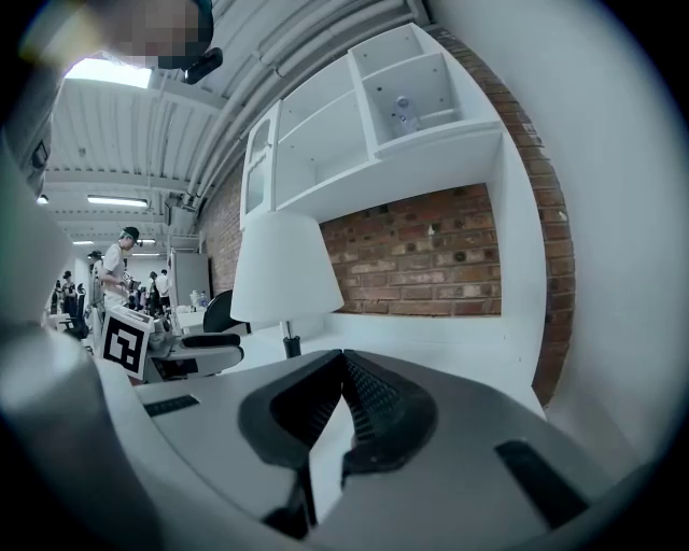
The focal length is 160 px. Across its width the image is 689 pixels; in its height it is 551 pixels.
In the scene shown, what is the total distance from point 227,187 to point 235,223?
72.0cm

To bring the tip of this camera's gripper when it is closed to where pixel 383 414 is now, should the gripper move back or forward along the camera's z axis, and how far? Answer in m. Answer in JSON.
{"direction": "back", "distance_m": 0.043}

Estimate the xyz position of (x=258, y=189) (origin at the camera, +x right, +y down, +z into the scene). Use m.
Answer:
(-0.376, -0.360, 0.610)

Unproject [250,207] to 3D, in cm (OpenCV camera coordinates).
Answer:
(-43.8, -30.2, 65.4)

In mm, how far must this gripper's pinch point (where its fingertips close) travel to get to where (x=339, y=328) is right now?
617

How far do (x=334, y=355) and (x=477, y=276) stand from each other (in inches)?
23.09

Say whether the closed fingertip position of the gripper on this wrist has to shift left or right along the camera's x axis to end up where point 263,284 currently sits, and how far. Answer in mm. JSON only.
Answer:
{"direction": "left", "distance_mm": 113}

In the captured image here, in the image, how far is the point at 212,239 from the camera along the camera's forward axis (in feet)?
6.652

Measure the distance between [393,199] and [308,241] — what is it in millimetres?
419

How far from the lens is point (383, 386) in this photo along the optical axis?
0.066 m

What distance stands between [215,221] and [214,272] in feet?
2.490

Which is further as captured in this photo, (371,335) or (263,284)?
(371,335)

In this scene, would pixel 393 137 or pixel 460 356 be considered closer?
pixel 460 356

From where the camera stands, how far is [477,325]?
1.350 ft

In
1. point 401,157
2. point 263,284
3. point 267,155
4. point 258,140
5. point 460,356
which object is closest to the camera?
point 263,284

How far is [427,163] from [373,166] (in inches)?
5.37

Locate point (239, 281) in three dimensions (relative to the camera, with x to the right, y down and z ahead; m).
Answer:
(-0.169, 0.013, 0.232)

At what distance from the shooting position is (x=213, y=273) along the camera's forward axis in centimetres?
201.9

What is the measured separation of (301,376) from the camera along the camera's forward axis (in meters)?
0.072

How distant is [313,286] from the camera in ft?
0.802

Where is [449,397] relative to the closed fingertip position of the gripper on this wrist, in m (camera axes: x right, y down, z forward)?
(0.049, -0.002, -0.057)

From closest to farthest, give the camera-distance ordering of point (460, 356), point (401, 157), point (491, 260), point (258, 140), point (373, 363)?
1. point (373, 363)
2. point (401, 157)
3. point (460, 356)
4. point (491, 260)
5. point (258, 140)

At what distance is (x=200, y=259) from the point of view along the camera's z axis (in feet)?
6.302

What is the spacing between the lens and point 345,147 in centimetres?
62.4

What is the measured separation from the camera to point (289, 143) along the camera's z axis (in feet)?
1.834

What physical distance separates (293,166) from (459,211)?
27.33 inches
